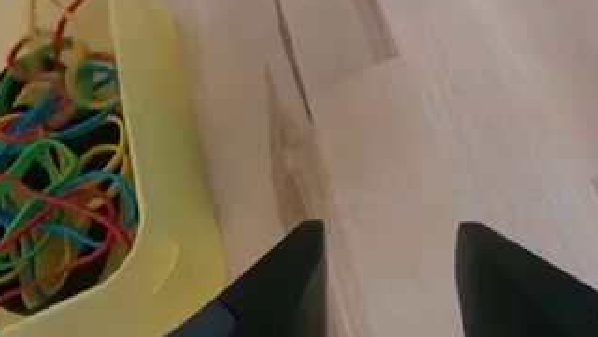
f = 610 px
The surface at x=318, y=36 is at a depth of 27 cm.
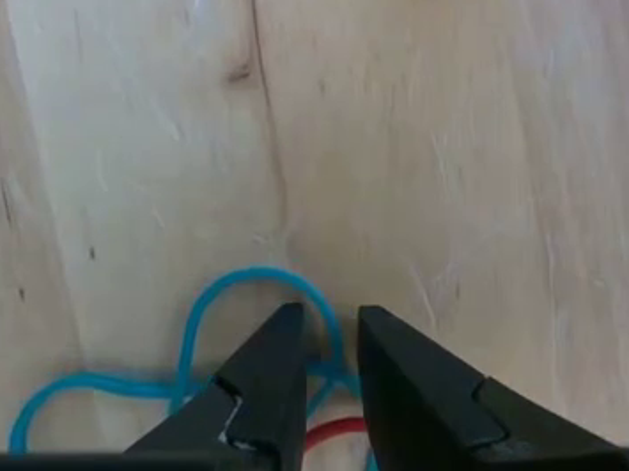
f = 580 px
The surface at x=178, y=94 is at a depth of 10 cm.
